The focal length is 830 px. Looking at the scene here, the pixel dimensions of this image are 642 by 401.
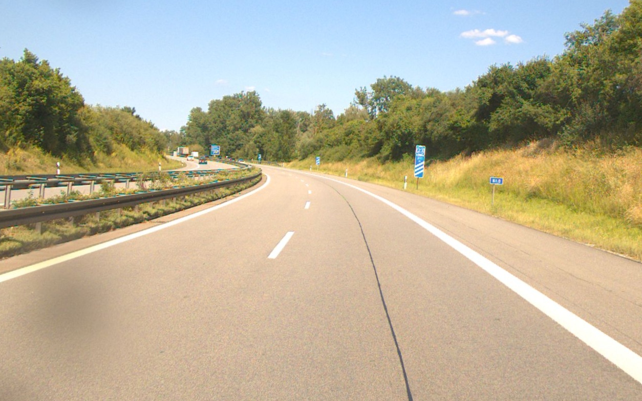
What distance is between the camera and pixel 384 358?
268 inches

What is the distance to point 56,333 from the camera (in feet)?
26.7

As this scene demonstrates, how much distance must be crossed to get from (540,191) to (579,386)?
33.2 meters

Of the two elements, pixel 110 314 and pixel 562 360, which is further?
pixel 110 314

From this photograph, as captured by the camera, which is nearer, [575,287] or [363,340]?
[363,340]

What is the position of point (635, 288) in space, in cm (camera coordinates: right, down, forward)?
(410, 109, 1060)

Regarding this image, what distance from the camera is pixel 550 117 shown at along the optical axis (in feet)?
168

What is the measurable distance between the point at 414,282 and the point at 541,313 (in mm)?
2799

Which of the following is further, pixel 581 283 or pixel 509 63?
pixel 509 63

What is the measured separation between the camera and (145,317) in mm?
8872

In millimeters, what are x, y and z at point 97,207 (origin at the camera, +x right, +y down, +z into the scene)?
(-5124, 159, 19416)

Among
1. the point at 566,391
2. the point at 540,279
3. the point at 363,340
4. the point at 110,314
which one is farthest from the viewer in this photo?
the point at 540,279

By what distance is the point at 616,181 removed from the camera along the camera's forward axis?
1158 inches

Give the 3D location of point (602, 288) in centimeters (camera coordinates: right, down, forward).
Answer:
(365, 109, 1059)

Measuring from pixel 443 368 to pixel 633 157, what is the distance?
26042mm

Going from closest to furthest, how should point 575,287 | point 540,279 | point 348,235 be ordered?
point 575,287
point 540,279
point 348,235

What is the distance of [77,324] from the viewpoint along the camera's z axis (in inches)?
338

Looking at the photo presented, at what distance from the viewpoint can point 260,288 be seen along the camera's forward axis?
35.7 ft

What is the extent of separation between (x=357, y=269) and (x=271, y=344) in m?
5.45

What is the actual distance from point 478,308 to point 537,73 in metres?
48.0

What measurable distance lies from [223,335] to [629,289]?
546 cm

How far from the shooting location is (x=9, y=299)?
33.2 ft

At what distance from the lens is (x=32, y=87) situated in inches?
2673
